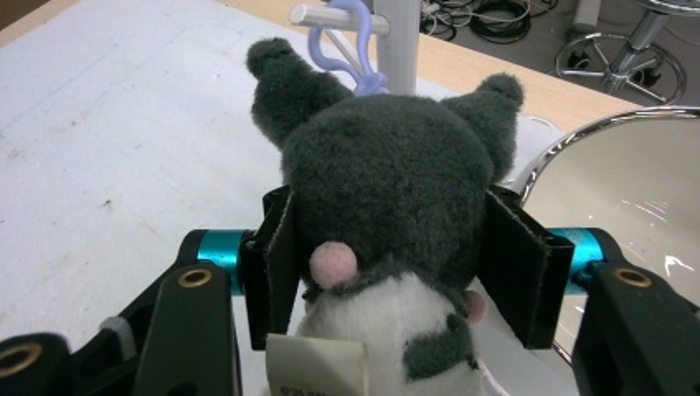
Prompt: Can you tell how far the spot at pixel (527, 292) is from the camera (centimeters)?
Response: 7 cm

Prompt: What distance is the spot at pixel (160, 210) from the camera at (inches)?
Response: 11 in

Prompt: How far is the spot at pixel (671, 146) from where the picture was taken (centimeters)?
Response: 16 cm

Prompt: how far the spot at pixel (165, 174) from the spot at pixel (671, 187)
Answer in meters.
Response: 0.34 m

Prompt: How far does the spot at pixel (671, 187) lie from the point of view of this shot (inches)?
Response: 7 in

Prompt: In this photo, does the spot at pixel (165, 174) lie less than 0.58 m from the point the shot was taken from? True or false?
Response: True

